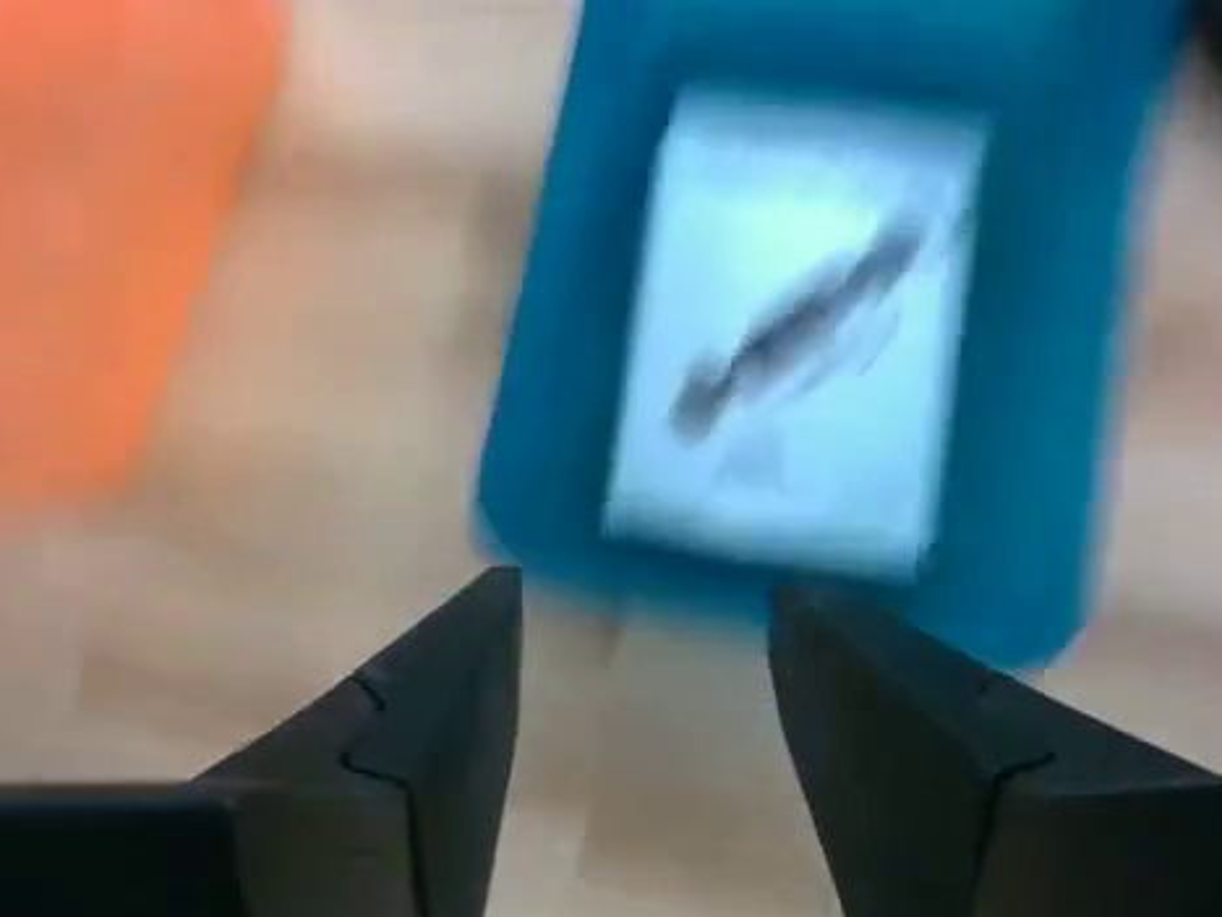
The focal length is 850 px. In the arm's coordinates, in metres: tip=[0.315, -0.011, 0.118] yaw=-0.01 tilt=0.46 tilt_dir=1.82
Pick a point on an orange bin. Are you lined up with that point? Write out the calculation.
Orange bin: pixel (1, 142)
Going straight down, the gripper lands at: (674, 580)
Offset right in the image: about -0.212 m
Offset up in the image: about 0.135 m
Image right, in the arm's axes = (cos(yaw), sin(yaw)) = (cos(-0.01), sin(-0.01)) = (1.000, -0.010)
Image up, in the arm's axes = (-sin(yaw), cos(yaw)) = (0.010, 1.000)
Move = offset right * image right + offset up * image up = -0.212 * (1.000, -0.010) + 0.135 * (0.010, 1.000) = (-0.211, 0.137) m
New position = tip + move = (0.315, -0.011) + (-0.211, 0.137) = (0.104, 0.126) m
Length of the move = sqrt((-0.211)^2 + 0.137^2) = 0.252 m
Lined up (within 0.02 m)? 0.252 >= 0.02, so no
